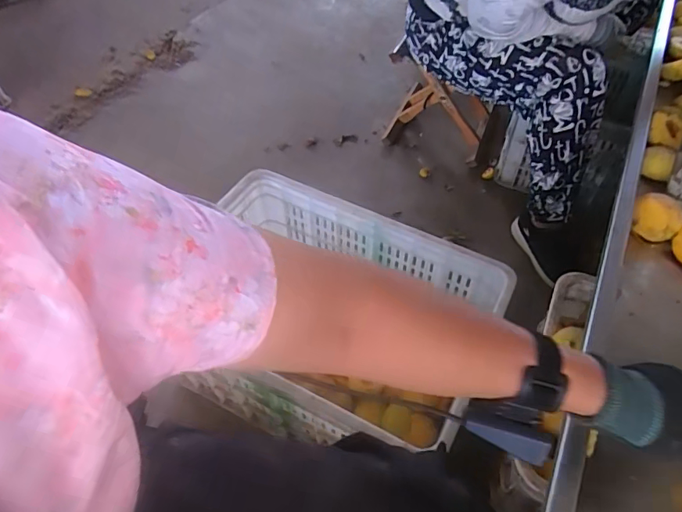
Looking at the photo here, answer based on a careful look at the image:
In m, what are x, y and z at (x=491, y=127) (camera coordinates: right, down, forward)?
(0.423, -0.360, 1.326)

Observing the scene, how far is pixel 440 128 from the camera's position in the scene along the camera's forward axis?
142.3 cm

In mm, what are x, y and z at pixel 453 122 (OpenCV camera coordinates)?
(329, -388, 1389)

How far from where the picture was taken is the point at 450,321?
1.116ft

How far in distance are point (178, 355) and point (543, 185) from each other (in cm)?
98.0

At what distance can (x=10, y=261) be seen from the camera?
0.179 metres

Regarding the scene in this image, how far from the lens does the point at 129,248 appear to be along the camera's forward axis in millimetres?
219

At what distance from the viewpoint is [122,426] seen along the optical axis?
0.897 ft

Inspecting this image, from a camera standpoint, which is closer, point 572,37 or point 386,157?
point 572,37

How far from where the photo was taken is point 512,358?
0.347 meters

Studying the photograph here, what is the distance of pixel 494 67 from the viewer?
987 millimetres

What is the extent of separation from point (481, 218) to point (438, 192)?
0.232 meters

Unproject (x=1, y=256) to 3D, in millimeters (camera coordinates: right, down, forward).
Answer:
(-117, 0, 177)

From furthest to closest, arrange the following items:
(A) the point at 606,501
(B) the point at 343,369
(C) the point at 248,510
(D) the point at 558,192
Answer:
(D) the point at 558,192
(C) the point at 248,510
(A) the point at 606,501
(B) the point at 343,369

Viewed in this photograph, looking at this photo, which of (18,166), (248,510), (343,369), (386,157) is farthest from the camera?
(386,157)

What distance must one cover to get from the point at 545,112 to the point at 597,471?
0.686 m

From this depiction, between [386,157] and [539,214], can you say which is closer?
[539,214]

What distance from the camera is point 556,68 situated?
3.012ft

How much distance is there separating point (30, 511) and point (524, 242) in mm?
1184

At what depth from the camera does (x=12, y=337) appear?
0.620ft

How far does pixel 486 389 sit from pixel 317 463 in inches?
23.36

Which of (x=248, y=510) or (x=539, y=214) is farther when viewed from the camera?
(x=539, y=214)

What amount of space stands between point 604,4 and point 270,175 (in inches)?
28.59
